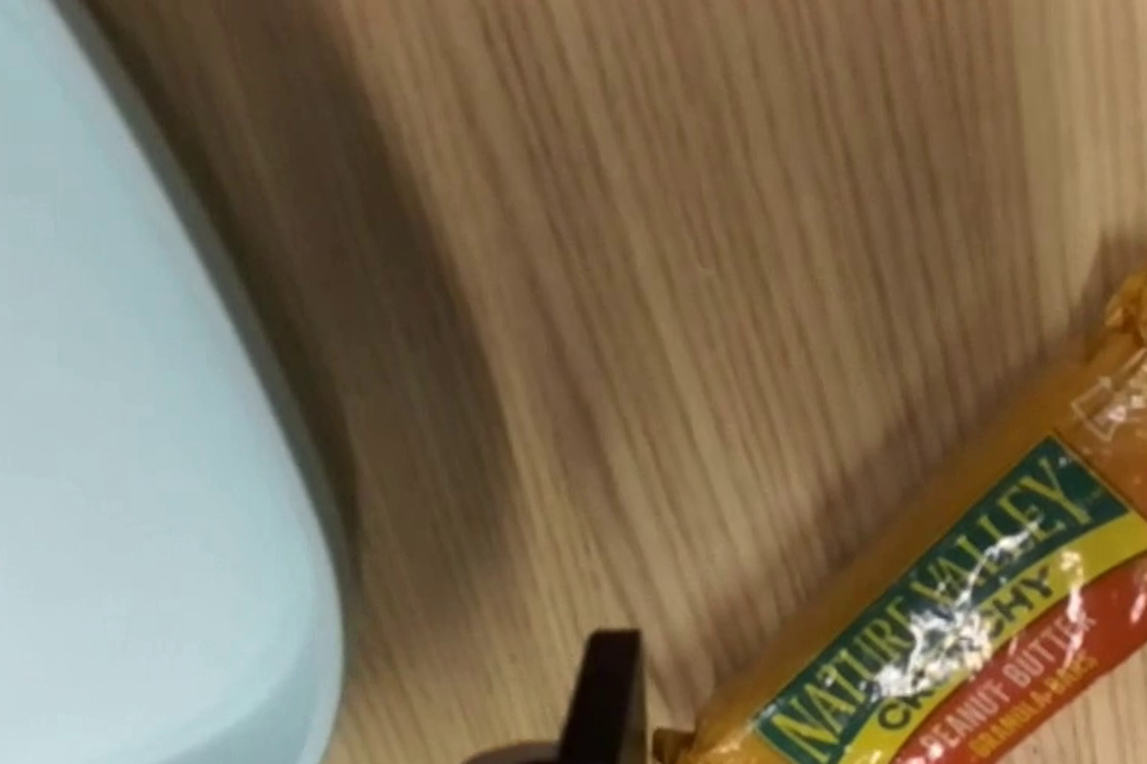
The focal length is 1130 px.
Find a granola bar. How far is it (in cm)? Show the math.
Position in the image: (961, 643)
Opposite edges: (925, 485), (1087, 686)
Size in the image = √((1087 − 925)² + (686 − 485)²) = 258 px
True size ≈ 4.1 cm
Distance from the camera = focal length × true size ÷ size in the image = 1130 × 4.1 ÷ 258 = 18.0 cm
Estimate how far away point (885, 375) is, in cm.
18.6
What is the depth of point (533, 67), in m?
0.171
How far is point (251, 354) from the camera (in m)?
0.160
